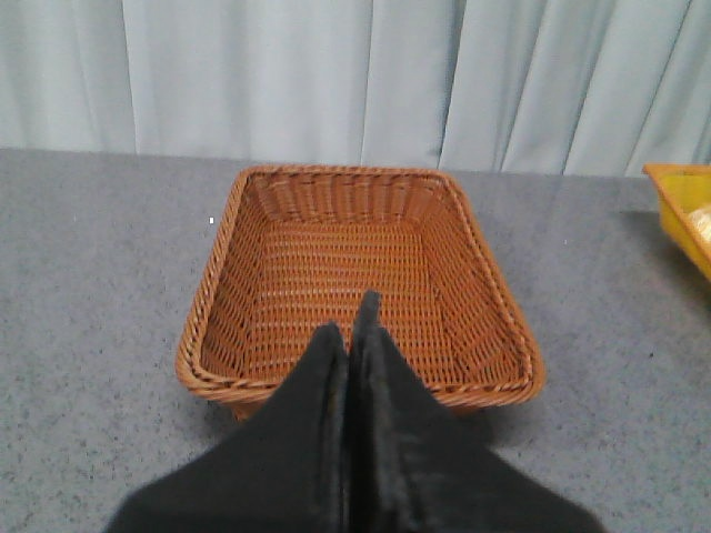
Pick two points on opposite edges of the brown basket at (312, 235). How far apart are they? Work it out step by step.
Real span ~ 24.4 cm
Opposite edges: (197, 292), (505, 285)
Span in the image = sqrt((505 - 197)**2 + (292 - 285)**2) = 308 px
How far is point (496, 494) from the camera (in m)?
0.061
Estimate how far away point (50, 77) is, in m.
0.715
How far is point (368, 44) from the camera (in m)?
0.703
